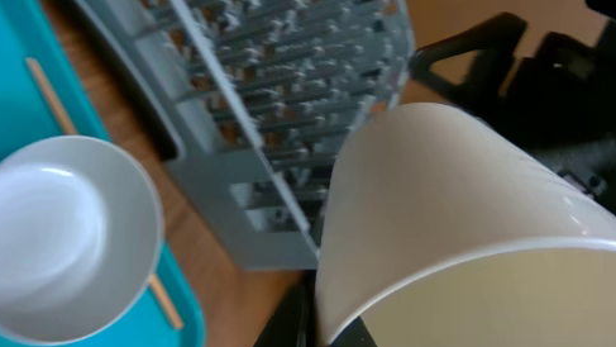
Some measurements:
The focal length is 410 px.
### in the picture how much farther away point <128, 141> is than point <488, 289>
20.8 cm

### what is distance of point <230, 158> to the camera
33.1 cm

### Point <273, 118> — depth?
49.1 cm

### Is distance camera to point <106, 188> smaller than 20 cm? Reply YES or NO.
NO

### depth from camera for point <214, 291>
40.8 cm

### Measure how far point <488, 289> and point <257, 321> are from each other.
37.4 cm

